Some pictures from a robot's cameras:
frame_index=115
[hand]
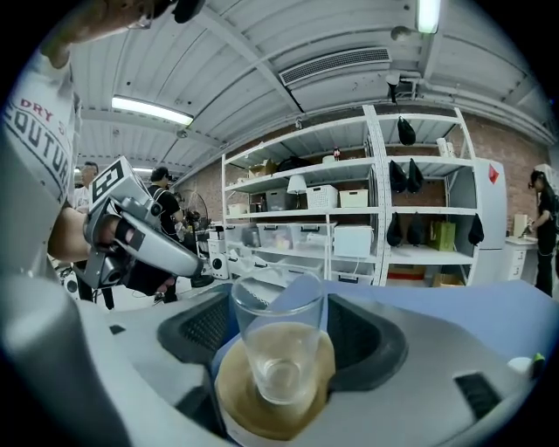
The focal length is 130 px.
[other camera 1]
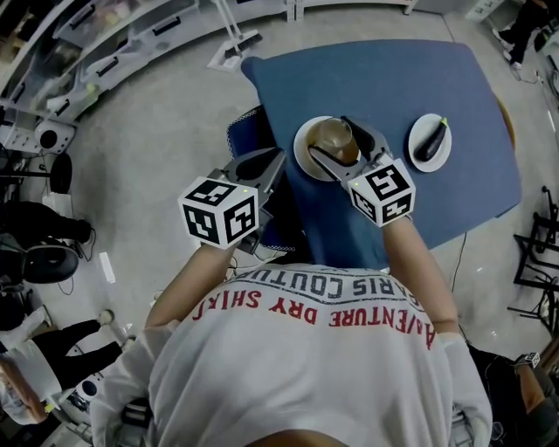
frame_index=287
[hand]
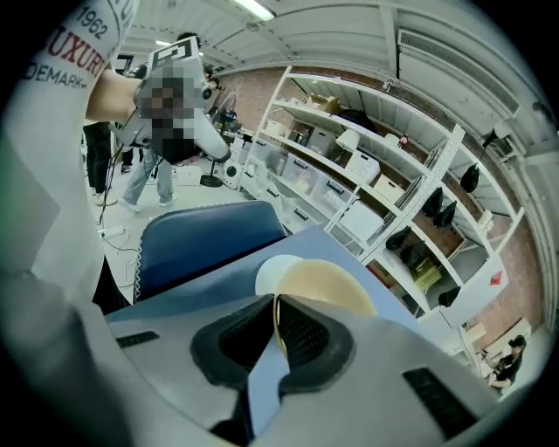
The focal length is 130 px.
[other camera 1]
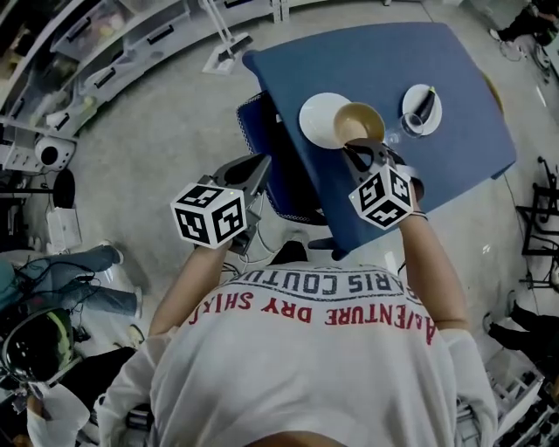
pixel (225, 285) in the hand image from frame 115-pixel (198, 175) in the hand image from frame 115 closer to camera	Pixel (225, 285) in the hand image from frame 115.
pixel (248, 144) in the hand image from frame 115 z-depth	2.32 m.
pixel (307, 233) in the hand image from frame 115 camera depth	1.20 m.
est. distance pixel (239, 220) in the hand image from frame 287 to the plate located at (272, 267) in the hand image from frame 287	0.12 m.
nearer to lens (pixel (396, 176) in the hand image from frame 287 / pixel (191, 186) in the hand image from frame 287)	Pixel (396, 176) in the hand image from frame 287.
